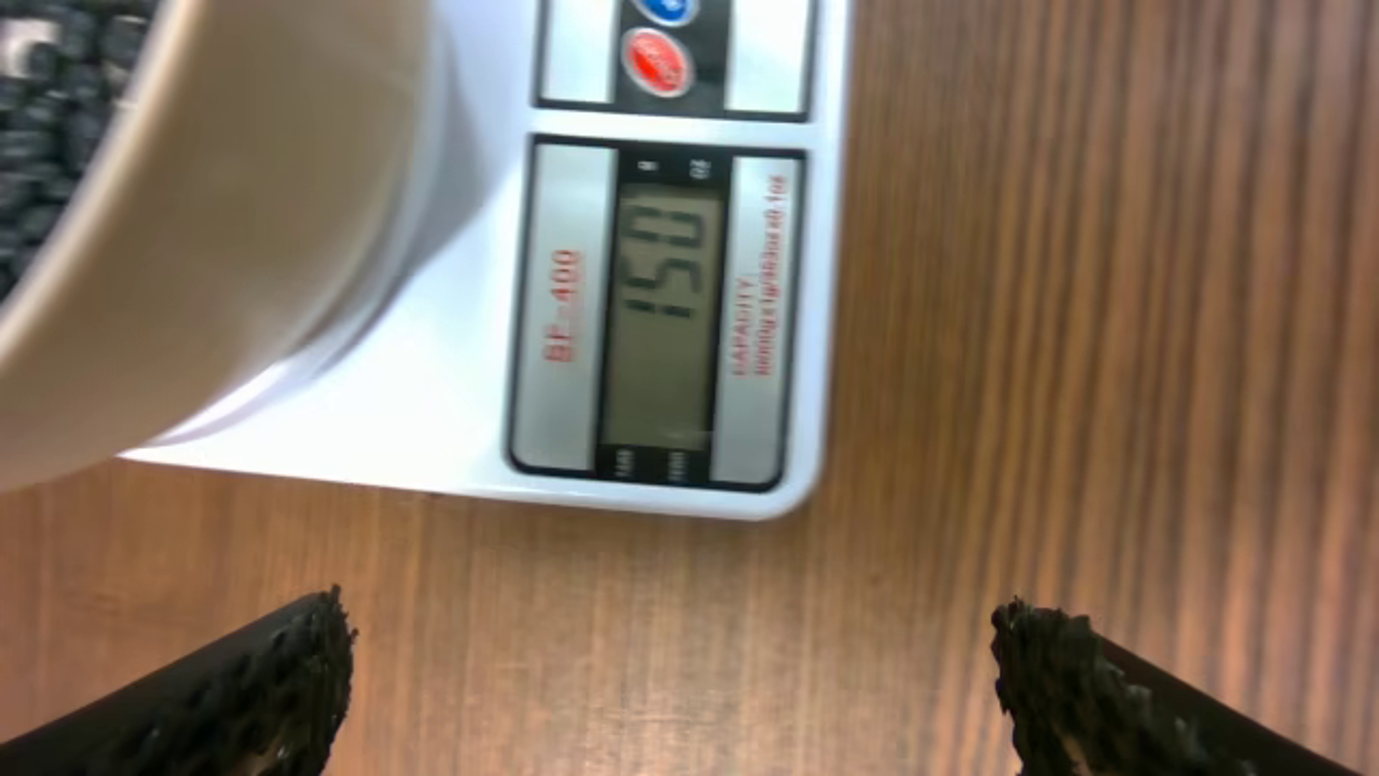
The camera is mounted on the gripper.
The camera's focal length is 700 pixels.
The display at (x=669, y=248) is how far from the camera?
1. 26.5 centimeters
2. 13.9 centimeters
2. 13.9 centimeters
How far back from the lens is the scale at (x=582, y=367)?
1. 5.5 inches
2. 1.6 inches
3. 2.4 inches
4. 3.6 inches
1. 5.5 inches
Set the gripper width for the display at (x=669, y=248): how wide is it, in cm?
2.1 centimeters.
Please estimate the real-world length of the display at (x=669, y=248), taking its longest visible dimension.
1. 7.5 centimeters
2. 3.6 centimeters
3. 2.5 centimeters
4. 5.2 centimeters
4. 5.2 centimeters
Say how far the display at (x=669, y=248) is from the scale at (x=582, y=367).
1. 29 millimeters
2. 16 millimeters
1. 29 millimeters
